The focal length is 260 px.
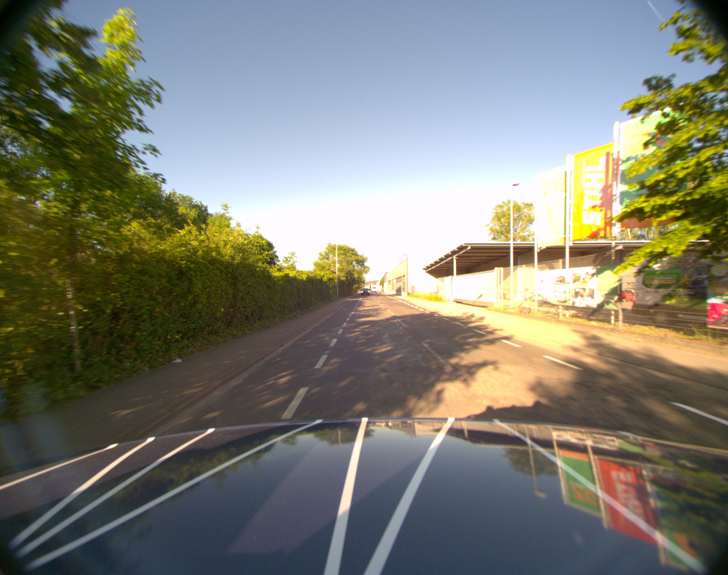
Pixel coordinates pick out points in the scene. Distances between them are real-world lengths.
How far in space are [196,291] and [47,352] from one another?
2781 millimetres

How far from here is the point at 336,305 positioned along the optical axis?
81.0 ft

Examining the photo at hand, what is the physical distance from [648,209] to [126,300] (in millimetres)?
10929

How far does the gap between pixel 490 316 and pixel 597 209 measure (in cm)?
679

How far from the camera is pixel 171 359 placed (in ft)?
18.8

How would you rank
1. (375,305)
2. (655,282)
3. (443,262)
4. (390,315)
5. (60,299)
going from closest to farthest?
(60,299)
(655,282)
(390,315)
(375,305)
(443,262)

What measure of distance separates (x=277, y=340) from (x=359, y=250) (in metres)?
38.1

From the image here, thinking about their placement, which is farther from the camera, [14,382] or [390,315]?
[390,315]

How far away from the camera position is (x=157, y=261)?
6022 millimetres

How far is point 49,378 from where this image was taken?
382 cm

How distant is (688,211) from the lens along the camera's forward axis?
590cm

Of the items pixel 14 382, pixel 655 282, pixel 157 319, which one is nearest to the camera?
pixel 14 382

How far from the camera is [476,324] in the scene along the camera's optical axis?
12.5 m

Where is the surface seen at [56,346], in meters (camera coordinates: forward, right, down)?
(3.73, -4.51, 0.82)

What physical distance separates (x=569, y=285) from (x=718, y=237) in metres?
4.16

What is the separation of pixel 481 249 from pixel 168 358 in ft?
90.6

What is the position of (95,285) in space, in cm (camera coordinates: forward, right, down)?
(407, -431, -8)

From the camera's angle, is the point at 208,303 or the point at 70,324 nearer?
the point at 70,324

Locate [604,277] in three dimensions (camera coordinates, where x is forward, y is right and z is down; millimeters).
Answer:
(8698, 8145, -431)

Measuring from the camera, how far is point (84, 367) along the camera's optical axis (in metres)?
4.17

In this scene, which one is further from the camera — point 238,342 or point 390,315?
point 390,315

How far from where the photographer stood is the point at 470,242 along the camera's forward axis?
2456 cm

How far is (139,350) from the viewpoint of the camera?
4.98m
